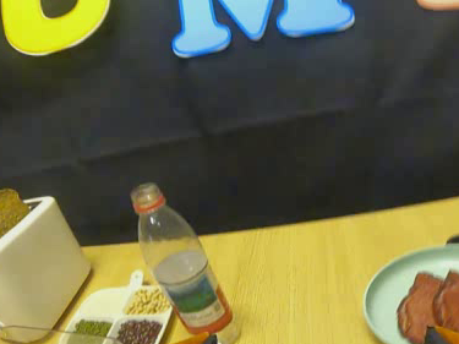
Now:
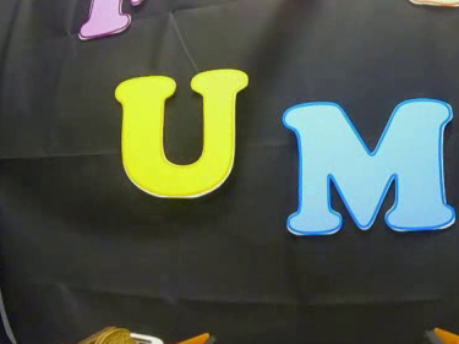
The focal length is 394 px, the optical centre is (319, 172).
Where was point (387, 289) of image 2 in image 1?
[291, 104]
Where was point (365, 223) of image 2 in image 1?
[256, 32]
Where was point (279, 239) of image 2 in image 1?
[168, 67]
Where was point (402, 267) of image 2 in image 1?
[305, 76]
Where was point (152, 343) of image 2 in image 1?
[42, 204]
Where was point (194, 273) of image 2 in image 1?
[90, 129]
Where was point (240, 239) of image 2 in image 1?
[129, 77]
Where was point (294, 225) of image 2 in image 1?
[180, 47]
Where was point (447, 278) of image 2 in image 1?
[356, 85]
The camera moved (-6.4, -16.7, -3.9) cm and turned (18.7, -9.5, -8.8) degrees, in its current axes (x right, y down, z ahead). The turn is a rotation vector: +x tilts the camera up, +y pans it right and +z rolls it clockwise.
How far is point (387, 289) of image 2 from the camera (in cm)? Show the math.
Match in image 1: (291, 104)
Lens distortion: too large to triangulate
Depth ≈ 73.9 cm
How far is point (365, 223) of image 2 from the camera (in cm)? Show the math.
Match in image 1: (256, 32)
Lens distortion: too large to triangulate
Depth ≈ 75.0 cm
